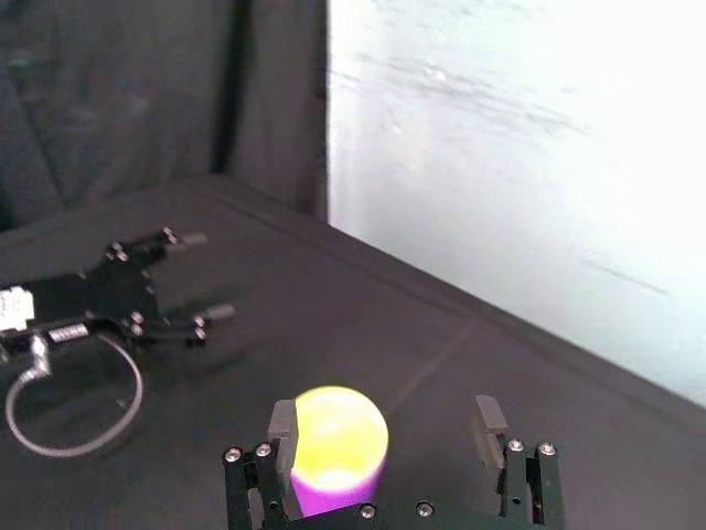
- Please compare point (x=502, y=374) and point (x=577, y=221) and say which is nearer to the camera.
- The nearer one is point (x=502, y=374).
- Work out how far point (x=493, y=379) is from the camera's viewpoint.
- Close to 0.422 metres.
- point (x=551, y=377) or point (x=542, y=29) nearer to camera
- It's point (x=551, y=377).
- What distance is point (x=525, y=107) from the camera at?
- Close to 0.656 metres.
- What's the camera's distance to point (x=127, y=341)?
- The camera is 0.319 metres from point (x=127, y=341).
- distance point (x=577, y=221) and point (x=502, y=374)
- That's roughly 0.361 metres.
